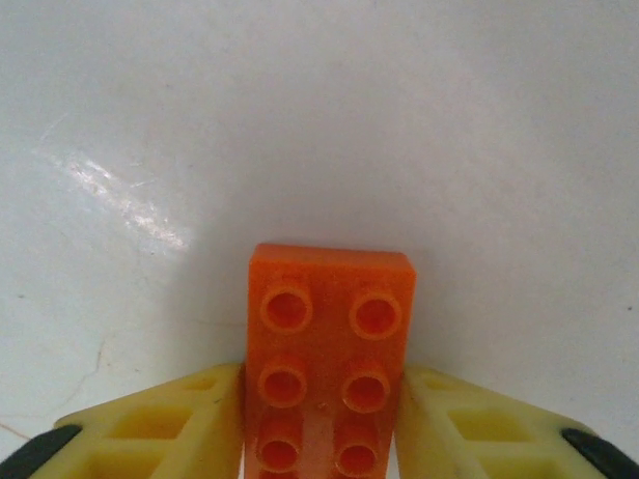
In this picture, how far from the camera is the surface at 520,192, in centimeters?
Its depth is about 8.1 centimeters.
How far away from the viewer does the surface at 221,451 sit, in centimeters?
Roughly 7.4 centimeters from the viewpoint.
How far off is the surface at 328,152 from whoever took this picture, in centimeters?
Around 7.9 centimeters.
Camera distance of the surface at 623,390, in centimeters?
Depth: 9.4 centimeters.
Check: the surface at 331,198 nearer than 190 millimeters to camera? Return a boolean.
True
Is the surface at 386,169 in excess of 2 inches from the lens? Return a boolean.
True
